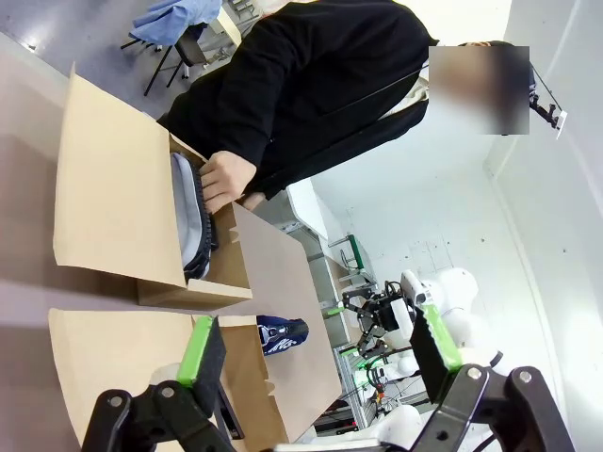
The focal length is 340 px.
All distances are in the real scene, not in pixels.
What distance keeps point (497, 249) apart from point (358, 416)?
7.967 feet

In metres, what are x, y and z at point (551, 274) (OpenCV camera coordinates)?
(2.423, 0.420, 2.675)

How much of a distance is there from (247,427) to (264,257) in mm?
479

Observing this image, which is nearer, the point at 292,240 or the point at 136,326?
the point at 136,326

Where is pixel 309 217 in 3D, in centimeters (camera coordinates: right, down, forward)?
(4.0, -6.4, 167.6)

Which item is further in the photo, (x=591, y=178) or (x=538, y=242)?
(x=538, y=242)

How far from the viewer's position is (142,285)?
0.429 meters

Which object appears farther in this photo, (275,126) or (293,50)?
(275,126)

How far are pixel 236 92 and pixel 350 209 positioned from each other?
349.7 cm

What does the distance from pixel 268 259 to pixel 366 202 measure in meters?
3.169

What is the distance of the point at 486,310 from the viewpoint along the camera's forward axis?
3.080m

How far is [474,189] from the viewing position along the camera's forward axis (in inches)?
141.30

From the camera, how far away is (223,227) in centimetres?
60.9

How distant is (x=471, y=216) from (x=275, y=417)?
3.594 meters

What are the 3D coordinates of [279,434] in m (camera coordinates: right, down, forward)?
(-0.036, 0.337, 0.497)

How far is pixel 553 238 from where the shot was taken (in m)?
2.579

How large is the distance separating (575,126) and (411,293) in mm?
2457

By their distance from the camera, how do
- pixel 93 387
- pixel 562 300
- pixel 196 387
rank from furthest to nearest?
pixel 562 300
pixel 93 387
pixel 196 387

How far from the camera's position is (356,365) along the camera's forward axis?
7.257 feet

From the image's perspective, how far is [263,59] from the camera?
0.562 meters

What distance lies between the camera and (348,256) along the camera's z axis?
2.619 meters

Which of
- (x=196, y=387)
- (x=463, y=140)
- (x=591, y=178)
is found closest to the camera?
(x=196, y=387)

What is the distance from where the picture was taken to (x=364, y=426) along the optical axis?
1848mm
